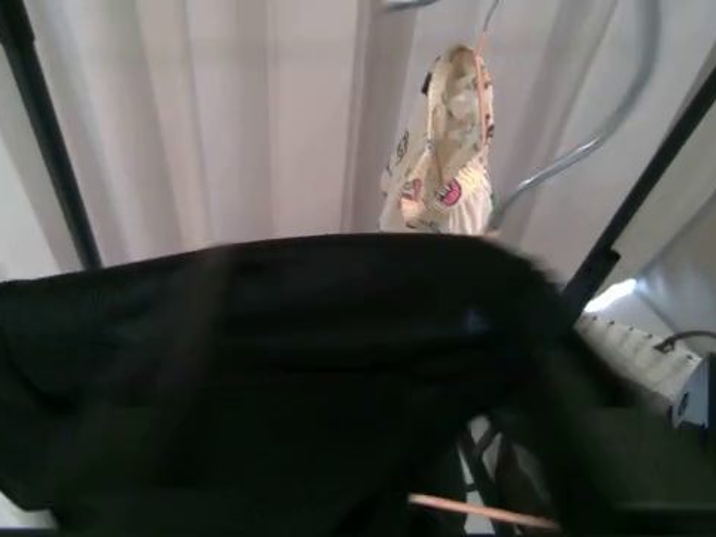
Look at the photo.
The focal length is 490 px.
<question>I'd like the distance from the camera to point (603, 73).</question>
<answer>That's 1.01 meters.</answer>
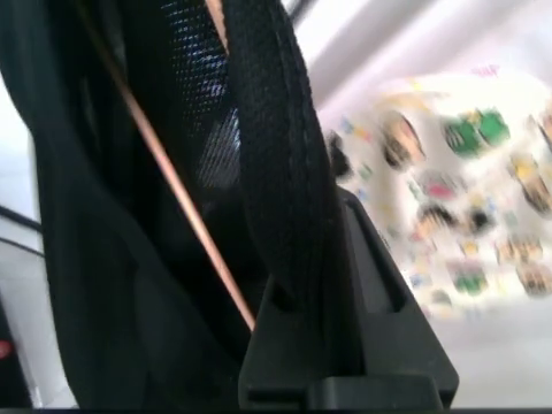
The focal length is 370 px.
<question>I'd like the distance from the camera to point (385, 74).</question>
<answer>That's 0.93 meters.</answer>
